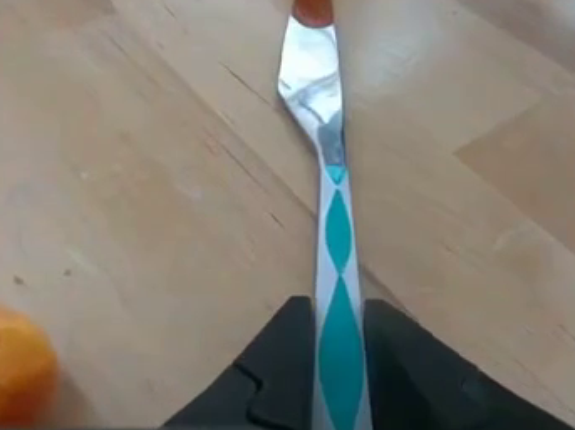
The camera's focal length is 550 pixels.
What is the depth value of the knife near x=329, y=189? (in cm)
12.4 centimetres.
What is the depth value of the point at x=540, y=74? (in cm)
16.4 centimetres.
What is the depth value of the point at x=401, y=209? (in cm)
12.5 centimetres.
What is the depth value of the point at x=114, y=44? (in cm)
14.8 centimetres.
